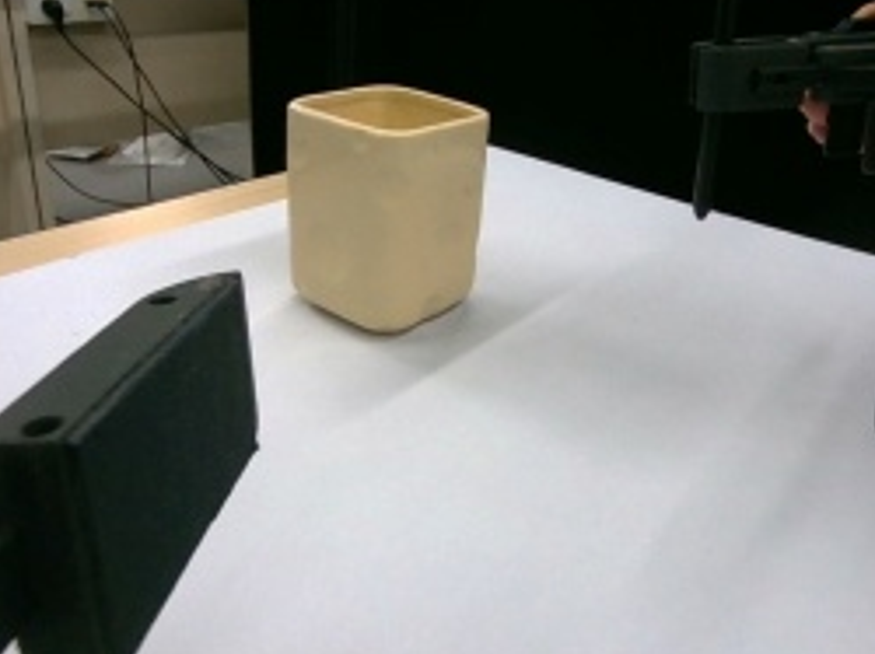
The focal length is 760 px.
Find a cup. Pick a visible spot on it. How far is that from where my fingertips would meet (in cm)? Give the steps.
Where the fingertips would meet: at (572, 305), depth ≈ 11.4 cm
Cup: at (386, 208), depth ≈ 35.8 cm
Ahead = object depth − fingertip depth = 35.8 − 11.4 = 24.4 cm
Right of the fingertips ≈ -6.6 cm
Down from the fingertips ≈ -3.0 cm
Straight-line distance = √(ahead² + right² + down²) = √(24.4² + (-6.6)² + (-3.0)²) = 25.5 cm
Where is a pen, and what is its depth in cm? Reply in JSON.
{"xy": [726, 29], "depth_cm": 28.3}
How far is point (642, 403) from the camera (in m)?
0.364
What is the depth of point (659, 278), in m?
0.498
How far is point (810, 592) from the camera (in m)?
0.266
